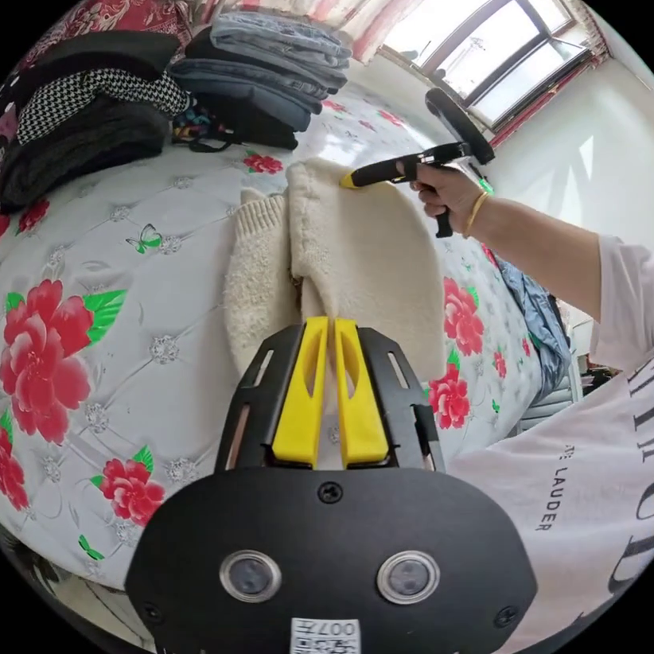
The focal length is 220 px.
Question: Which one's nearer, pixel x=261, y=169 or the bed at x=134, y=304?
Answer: The bed at x=134, y=304.

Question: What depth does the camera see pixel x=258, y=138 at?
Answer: Approximately 40.7cm.

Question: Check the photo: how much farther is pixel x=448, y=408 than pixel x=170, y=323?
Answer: Approximately 12.9cm.

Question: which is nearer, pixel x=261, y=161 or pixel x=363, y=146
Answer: Pixel x=261, y=161.

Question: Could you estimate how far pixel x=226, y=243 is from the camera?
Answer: Approximately 30.8cm.

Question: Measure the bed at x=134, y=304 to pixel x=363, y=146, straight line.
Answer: Approximately 85.1cm.

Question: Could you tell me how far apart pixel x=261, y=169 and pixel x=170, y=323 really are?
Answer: Approximately 36.6cm.

